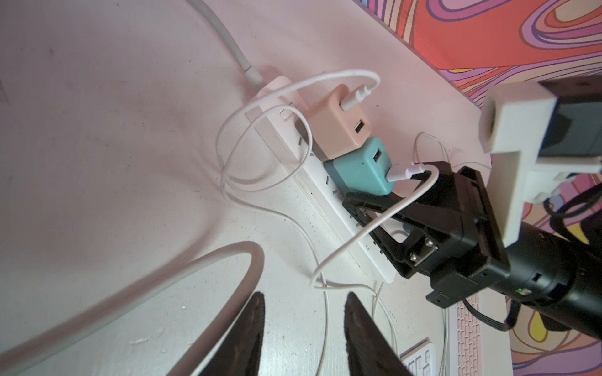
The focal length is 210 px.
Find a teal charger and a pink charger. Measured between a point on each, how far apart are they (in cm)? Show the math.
Teal charger: pixel (358, 173), depth ≈ 16.7 cm
Pink charger: pixel (336, 127), depth ≈ 14.9 cm
Difference across the image ≈ 3.6 cm
Depth difference = 16.7 - 14.9 = 1.8 cm
Straight-line distance = √(difference across the image² + depth difference²) = √(3.6² + 1.8²) = 4.0 cm
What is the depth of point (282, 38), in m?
0.208
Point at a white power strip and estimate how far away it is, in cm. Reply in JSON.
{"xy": [325, 195], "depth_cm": 18.7}
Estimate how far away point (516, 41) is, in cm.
39.5
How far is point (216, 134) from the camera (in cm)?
16.2
